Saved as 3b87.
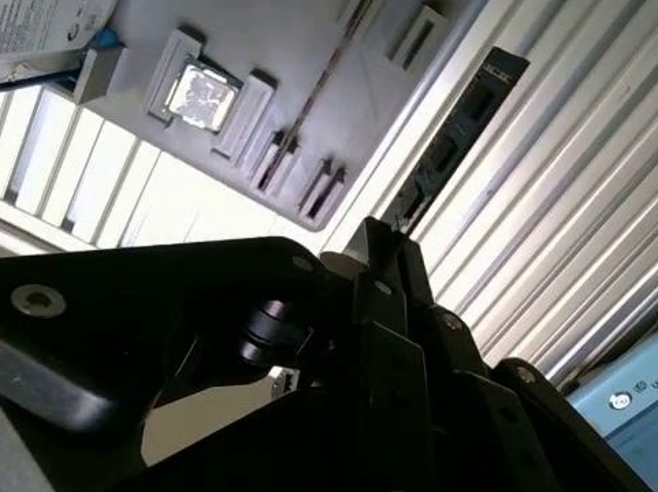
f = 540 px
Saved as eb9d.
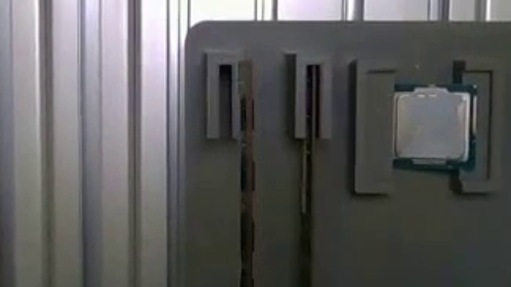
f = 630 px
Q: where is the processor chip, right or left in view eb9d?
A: right
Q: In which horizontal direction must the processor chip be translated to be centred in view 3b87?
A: right
